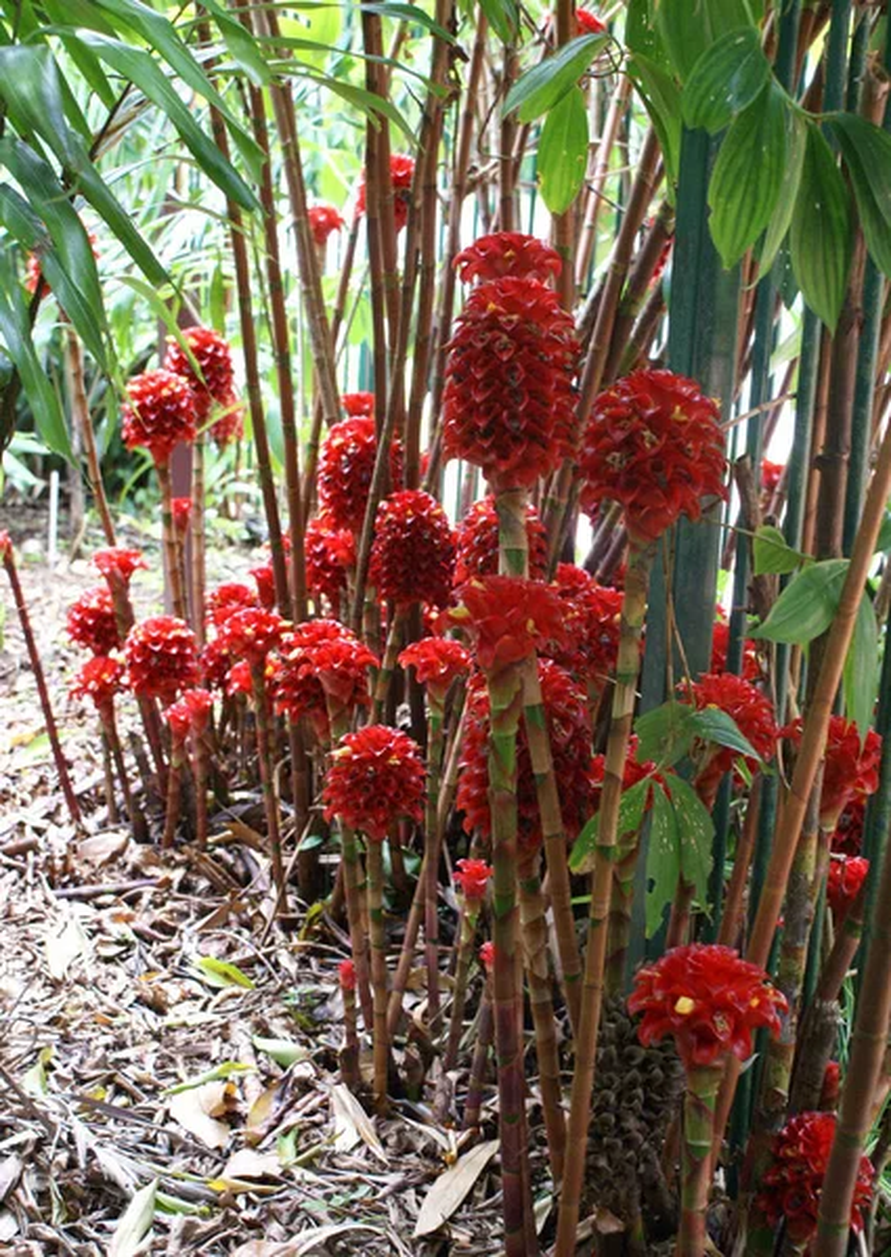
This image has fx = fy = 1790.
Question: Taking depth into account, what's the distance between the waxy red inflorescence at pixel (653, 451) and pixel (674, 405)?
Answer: around 0.035 m

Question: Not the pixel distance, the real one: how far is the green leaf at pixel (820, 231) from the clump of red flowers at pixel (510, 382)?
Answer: around 0.205 m

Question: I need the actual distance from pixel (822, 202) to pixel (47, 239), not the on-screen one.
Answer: around 0.455 m

